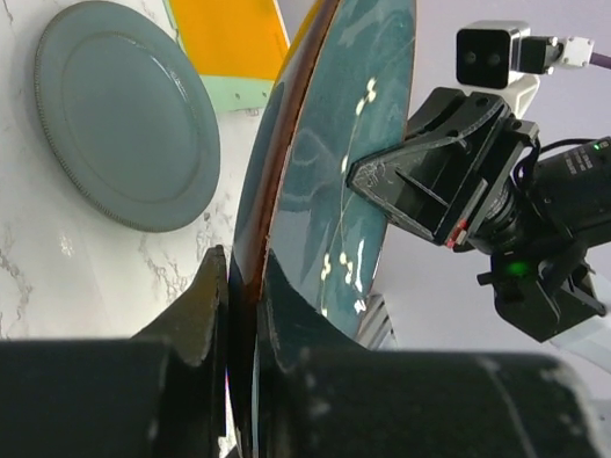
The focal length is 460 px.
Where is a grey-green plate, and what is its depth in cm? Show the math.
Position in the image: (123, 101)
Edge pixels: (79, 4), (175, 229)
Size in pixels = sqrt((175 - 79)**2 + (229 - 4)**2) = 245 px
Actual size ~ 21.5 cm
Depth = focal length * actual size / size in pixels = 460 * 21.5 / 245 = 40.4 cm
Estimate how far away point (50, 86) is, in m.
0.35
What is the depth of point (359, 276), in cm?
27.0
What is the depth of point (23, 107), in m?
0.35
